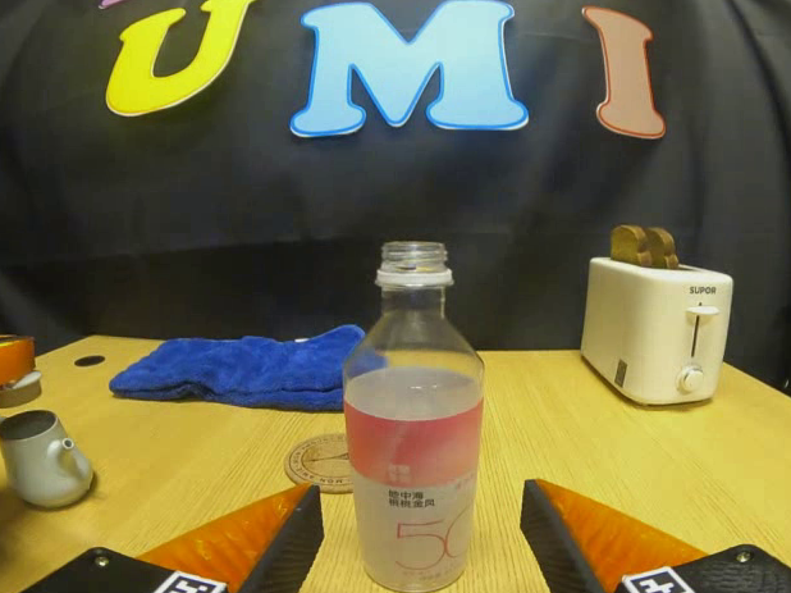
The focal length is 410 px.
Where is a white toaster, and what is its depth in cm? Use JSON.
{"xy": [657, 309], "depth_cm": 35.3}
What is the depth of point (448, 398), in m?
0.137
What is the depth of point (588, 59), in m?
0.503
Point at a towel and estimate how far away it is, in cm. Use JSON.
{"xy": [254, 370], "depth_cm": 44.7}
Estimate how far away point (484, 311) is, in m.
0.618
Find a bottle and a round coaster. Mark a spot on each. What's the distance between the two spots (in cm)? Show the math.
Bottle: at (412, 370), depth ≈ 13.8 cm
Round coaster: at (316, 463), depth ≈ 30.3 cm
Gap in the image plane ≈ 14.0 cm
Depth gap = 30.3 − 13.8 = 16.5 cm
Total distance = √(gap in the image plane² + depth gap²) = √(14.0² + 16.5²) = 21.6 cm
